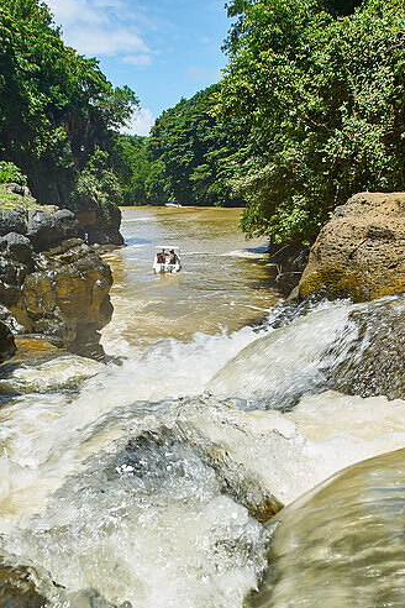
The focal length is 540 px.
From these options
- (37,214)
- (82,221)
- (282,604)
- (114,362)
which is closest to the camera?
(282,604)

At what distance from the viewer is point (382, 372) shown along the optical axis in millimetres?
4927

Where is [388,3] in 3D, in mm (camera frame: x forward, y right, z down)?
(12713, 3636, -5653)

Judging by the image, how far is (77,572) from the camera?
230 cm

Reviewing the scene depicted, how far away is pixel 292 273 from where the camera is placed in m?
14.5

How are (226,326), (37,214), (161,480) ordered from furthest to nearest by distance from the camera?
1. (37,214)
2. (226,326)
3. (161,480)

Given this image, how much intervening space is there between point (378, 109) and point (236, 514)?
10.8 m

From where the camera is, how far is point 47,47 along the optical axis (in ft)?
104

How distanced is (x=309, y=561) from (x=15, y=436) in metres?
3.88

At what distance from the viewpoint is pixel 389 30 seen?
12496 millimetres

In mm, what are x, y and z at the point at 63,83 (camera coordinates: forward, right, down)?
(33711, -7943, -11668)

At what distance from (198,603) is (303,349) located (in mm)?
3927

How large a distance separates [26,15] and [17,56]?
7738mm

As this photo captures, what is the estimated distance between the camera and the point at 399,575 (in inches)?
75.3

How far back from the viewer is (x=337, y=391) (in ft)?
16.7

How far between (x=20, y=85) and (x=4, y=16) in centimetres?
254

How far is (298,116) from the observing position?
1373cm

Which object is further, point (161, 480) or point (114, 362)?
point (114, 362)

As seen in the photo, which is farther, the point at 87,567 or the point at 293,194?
the point at 293,194

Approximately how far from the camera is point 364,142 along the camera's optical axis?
12193mm

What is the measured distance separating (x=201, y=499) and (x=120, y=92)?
143ft

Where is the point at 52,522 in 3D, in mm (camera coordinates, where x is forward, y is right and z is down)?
(2795, -854, 1234)

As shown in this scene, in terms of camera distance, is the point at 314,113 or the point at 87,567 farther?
the point at 314,113
